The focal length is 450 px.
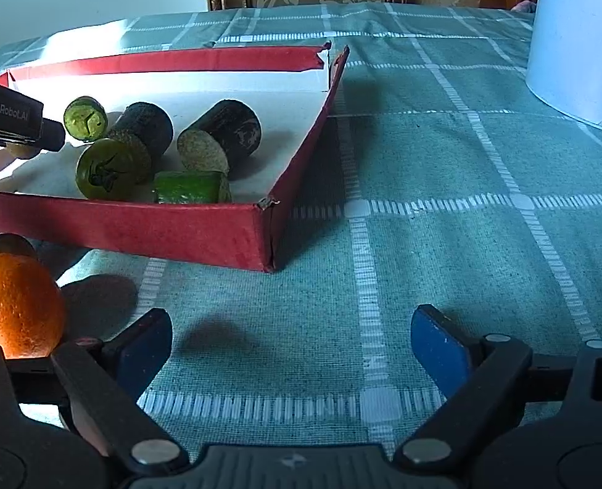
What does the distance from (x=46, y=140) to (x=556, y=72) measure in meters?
0.345

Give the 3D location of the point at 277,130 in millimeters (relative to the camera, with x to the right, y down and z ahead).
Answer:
(-14, -70, 279)

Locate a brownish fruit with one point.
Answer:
(8, 245)

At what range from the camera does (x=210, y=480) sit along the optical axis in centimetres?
5.3

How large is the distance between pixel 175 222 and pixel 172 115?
0.162 meters

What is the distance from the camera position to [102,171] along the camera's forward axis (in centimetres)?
21.2

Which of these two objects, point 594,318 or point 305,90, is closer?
point 594,318

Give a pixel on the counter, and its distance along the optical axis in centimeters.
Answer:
(482, 227), 20.5 centimeters

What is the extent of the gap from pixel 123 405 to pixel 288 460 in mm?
30

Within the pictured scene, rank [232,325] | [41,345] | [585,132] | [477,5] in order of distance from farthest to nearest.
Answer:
[477,5]
[585,132]
[232,325]
[41,345]

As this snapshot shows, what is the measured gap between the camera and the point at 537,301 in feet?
0.556

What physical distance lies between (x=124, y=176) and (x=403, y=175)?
146 millimetres

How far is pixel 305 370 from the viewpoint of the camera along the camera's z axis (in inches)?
6.08

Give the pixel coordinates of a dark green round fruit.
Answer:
(109,168)

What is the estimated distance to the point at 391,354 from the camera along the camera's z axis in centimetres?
15.7

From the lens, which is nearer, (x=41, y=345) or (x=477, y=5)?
(x=41, y=345)

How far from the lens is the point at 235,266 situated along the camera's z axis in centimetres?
19.0

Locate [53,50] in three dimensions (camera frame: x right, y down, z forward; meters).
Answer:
(-0.335, -0.256, 0.518)

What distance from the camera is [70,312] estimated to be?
177 millimetres

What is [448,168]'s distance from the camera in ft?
0.804
